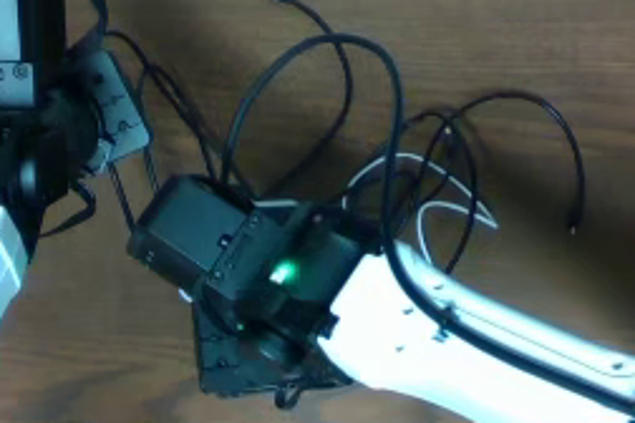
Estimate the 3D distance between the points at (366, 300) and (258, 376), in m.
0.206
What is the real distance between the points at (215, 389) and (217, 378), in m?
0.007
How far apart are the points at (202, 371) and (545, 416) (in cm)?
29.5
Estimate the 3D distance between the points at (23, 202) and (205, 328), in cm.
21.4
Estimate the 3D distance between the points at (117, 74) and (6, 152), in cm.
18.4
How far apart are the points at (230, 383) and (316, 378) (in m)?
0.055
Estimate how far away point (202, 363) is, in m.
0.723
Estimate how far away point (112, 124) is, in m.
0.699
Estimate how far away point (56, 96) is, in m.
0.649
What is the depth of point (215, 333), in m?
0.731
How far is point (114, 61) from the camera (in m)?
0.691
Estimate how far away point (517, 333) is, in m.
0.505
